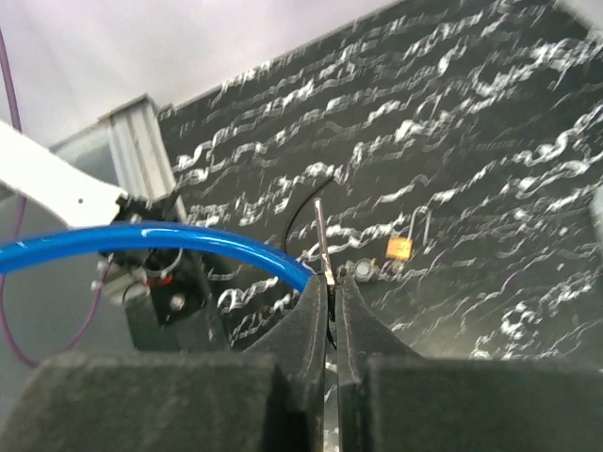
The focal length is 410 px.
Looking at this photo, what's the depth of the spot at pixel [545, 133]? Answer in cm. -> 55
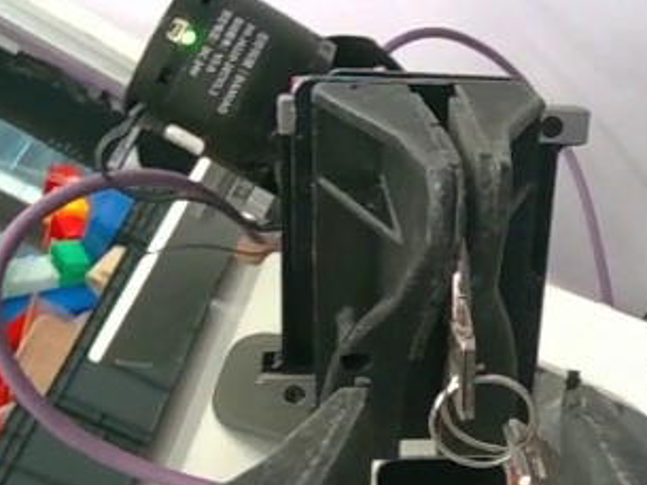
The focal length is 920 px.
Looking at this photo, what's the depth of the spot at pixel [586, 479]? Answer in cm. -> 12
